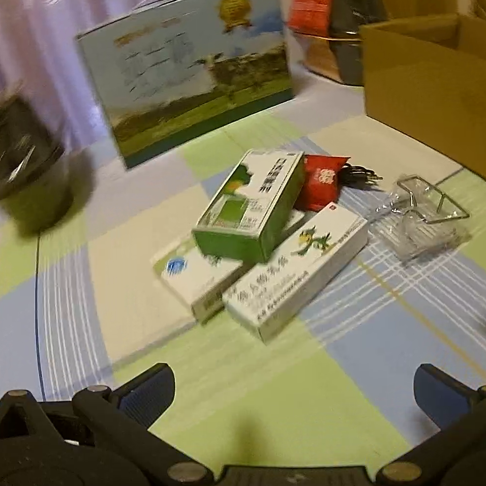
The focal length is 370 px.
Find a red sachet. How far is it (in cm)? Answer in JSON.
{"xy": [319, 190], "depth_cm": 33.9}
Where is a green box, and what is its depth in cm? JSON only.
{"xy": [243, 223], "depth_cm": 26.0}
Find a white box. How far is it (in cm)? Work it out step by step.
Position in the image: (270, 294)
Edges: (278, 246), (320, 290)
Size in pixels = sqrt((320 - 278)^2 + (290 - 246)^2) = 61 px
Physical size ≈ 4.6 cm
Distance from the camera = focal length * physical size / size in pixels = 370 * 4.6 / 61 = 27.9 cm
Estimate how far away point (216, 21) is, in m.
0.377
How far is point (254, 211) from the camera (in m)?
0.268
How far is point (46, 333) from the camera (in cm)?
28.6
